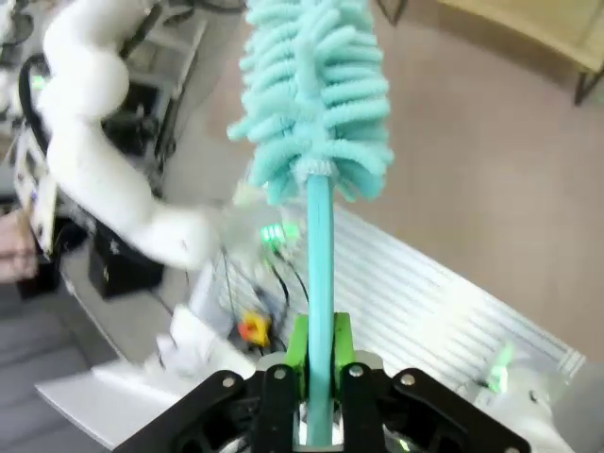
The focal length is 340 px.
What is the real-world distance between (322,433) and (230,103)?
83.1cm

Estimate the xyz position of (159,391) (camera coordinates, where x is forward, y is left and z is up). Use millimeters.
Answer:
(800, 389, -428)

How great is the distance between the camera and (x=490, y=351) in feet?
2.25

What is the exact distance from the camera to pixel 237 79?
2.592ft

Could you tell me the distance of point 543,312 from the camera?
1.672ft

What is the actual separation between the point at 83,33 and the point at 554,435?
1042mm

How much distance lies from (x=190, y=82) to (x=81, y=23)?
187.9 cm

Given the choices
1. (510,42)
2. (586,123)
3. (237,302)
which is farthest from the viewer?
(237,302)

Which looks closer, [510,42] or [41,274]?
[510,42]

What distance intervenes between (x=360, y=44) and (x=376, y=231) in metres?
0.71

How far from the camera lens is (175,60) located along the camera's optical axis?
6.825 ft

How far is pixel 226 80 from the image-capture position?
2.649 ft

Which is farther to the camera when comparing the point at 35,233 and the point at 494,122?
the point at 35,233

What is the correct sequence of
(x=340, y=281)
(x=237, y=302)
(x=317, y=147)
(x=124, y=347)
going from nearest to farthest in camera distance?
1. (x=317, y=147)
2. (x=340, y=281)
3. (x=237, y=302)
4. (x=124, y=347)

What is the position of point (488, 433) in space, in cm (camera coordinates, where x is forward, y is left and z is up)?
(7.1, -5.0, -5.4)

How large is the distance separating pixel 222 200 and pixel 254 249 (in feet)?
4.00

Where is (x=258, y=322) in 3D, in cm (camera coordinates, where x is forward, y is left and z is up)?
(94.1, 12.5, -25.2)

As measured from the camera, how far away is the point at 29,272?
1.75 meters

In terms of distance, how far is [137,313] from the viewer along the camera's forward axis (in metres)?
2.65

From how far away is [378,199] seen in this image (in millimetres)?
655

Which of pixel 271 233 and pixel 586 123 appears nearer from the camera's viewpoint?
pixel 586 123

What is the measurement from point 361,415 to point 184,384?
91.6cm

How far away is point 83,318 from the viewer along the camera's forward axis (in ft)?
9.90
